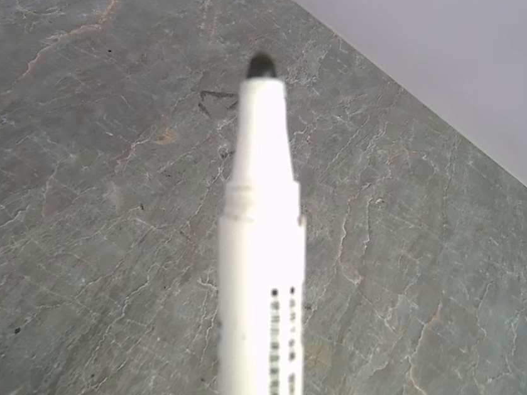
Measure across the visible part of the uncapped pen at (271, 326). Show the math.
Real span ≈ 1.1 cm
Endpoints: (221, 326), (301, 327)
Span in pixels = √((301 − 221)² + (327 − 326)²) = 80 px
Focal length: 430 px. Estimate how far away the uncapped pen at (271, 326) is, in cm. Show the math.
Distance from the camera = focal length × real span / span in pixels = 430 × 1.1 / 80 = 5.9 cm
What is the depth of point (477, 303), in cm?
36.4
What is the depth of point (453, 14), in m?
0.511
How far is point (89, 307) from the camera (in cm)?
27.2
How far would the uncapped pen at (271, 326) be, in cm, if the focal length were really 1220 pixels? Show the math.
Distance from the camera = focal length × real span / span in pixels = 1220 × 1.1 / 80 = 16.8 cm
